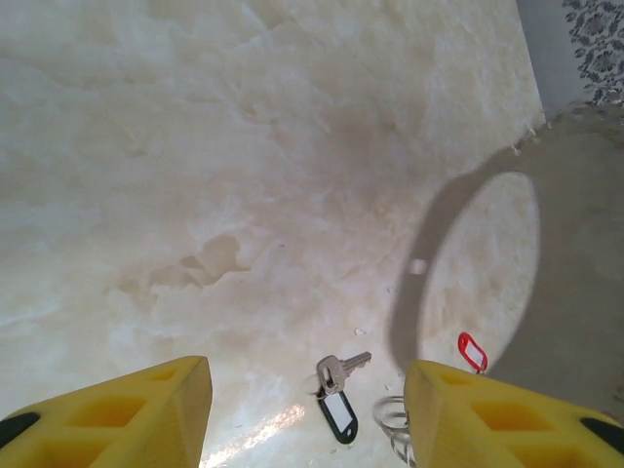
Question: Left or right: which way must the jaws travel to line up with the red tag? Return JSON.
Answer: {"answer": "right"}

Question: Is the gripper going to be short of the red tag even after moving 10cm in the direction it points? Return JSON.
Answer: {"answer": true}

